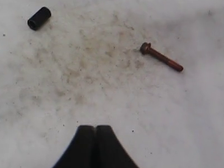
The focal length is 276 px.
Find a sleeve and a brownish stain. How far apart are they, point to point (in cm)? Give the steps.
Sleeve: at (38, 18), depth ≈ 38.4 cm
Brownish stain: at (88, 53), depth ≈ 39.9 cm
Difference in the image plane ≈ 8.4 cm
Depth difference = 39.9 - 38.4 = 1.5 cm
Distance = sqrt(difference in the image plane^2 + depth difference^2) = sqrt(8.4^2 + 1.5^2) = 8.5 cm
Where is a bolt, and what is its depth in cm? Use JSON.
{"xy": [162, 56], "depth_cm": 42.8}
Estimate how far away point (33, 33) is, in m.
0.39
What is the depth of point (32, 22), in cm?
38.2
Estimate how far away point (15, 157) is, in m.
0.30
